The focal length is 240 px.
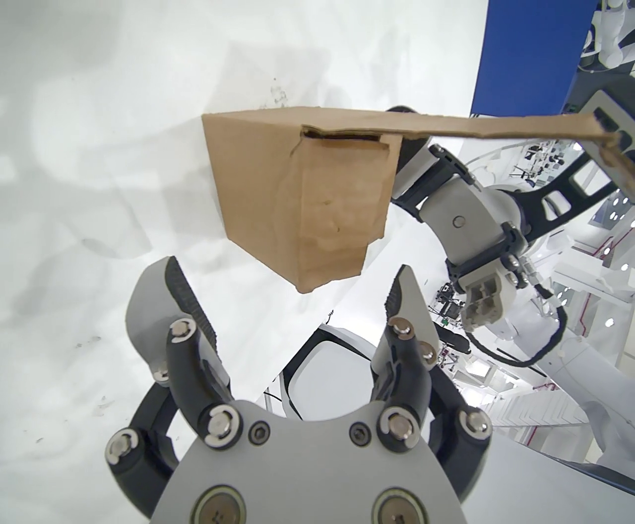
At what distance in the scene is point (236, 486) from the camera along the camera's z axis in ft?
0.165

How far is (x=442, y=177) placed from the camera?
0.540 feet

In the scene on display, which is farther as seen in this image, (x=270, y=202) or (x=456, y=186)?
(x=456, y=186)

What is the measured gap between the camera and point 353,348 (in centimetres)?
49.8

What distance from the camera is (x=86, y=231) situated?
0.113 m

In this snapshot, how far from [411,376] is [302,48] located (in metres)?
0.199

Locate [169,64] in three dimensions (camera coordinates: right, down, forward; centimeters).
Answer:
(-6.7, -9.9, 10.7)

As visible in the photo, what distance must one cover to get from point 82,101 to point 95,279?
3.40 inches

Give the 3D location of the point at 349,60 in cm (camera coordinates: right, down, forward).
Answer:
(3.3, -16.7, 18.3)

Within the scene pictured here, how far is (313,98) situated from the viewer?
6.92 inches

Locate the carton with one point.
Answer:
[298,199]

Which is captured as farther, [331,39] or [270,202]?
[331,39]

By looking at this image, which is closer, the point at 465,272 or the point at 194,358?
the point at 194,358

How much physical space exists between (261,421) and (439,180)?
181 mm

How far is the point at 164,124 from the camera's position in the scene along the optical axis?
118mm

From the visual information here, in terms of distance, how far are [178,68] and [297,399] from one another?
1.635 ft

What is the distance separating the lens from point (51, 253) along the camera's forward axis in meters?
0.107

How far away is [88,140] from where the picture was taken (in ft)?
0.325
